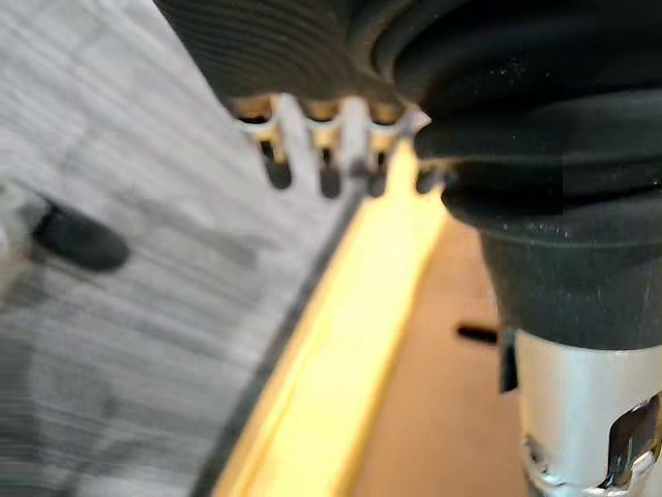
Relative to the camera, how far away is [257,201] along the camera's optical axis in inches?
23.76

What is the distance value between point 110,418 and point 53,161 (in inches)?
15.06

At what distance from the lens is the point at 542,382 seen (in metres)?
0.090

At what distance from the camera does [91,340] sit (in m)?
0.459

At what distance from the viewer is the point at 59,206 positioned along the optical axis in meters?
0.439

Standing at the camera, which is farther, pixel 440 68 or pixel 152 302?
pixel 152 302

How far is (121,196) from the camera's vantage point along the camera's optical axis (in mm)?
482

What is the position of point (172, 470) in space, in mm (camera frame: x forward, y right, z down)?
(514, -278, 352)

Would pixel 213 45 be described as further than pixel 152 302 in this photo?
No

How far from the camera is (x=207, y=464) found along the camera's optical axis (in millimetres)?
545

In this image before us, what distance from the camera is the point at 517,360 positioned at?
0.323 feet

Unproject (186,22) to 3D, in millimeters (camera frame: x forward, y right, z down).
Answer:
(73, -36, -54)

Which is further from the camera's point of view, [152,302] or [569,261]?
[152,302]

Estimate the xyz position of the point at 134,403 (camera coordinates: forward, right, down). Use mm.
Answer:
(487, -321, 228)

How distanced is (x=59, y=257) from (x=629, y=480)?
1.988ft

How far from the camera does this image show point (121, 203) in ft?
1.580

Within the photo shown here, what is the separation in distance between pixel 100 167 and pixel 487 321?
599mm

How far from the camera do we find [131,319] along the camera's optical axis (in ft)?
1.600

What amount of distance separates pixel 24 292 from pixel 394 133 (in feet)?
1.775

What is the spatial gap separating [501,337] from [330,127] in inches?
4.47

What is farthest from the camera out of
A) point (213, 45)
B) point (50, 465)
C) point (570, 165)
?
point (50, 465)

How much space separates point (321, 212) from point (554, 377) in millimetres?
624

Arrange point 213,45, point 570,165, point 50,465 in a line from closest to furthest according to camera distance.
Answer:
point 570,165 → point 213,45 → point 50,465
